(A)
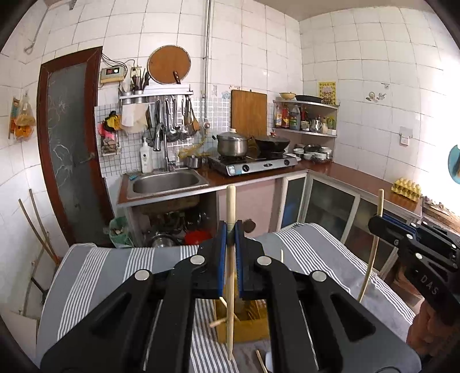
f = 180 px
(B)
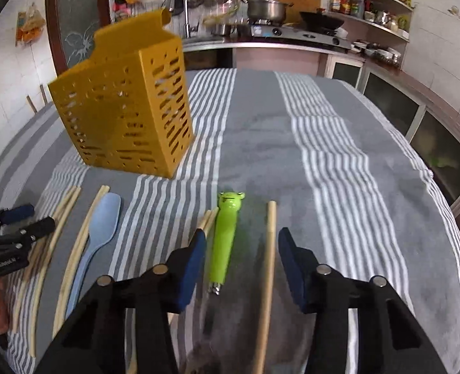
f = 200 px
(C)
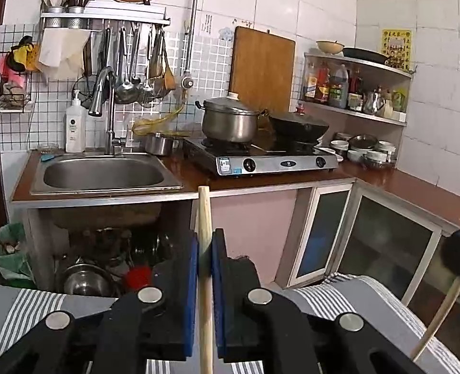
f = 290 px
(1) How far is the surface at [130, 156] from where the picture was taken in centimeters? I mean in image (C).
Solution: about 122.6 cm
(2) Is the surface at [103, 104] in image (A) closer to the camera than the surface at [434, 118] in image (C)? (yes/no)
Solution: yes
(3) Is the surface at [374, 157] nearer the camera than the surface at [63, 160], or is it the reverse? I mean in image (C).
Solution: the surface at [63, 160]
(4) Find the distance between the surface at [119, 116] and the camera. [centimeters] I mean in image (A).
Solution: about 102.9 cm
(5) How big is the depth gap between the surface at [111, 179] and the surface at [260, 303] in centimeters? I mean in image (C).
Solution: about 96.4 cm
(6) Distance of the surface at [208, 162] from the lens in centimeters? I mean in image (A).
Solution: about 145.6 cm
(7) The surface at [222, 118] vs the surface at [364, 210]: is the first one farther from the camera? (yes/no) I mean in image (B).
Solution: yes
